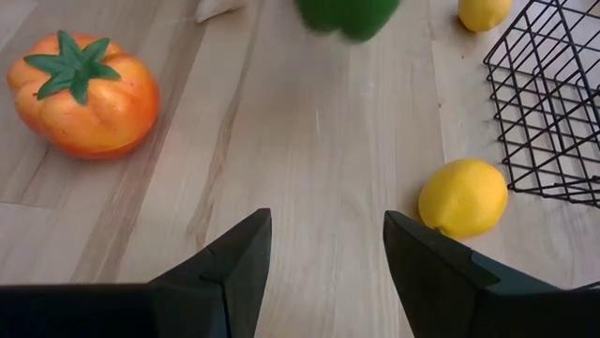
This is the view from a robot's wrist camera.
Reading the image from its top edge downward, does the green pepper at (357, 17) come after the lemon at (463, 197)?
no

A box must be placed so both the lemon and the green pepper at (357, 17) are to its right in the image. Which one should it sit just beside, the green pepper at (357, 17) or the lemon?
the green pepper

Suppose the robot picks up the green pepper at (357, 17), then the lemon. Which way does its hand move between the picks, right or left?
right

